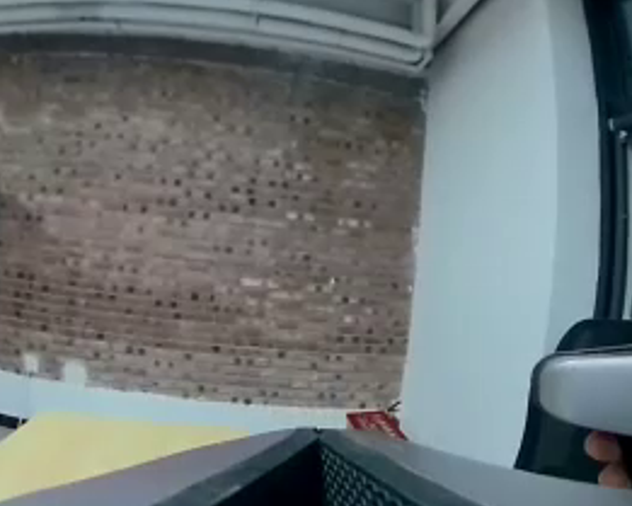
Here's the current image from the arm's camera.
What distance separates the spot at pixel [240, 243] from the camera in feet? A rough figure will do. Somewhere near 7 ft.
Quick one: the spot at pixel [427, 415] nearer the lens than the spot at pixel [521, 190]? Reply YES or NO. NO.
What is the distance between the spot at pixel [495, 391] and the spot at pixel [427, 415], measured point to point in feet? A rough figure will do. 2 ft
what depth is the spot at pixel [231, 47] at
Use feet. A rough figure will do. Looks like 7 ft.
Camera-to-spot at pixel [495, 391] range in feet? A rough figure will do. I'd estimate 4 ft.
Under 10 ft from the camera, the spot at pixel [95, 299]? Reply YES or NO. YES.
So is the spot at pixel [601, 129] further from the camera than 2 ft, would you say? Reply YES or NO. YES.
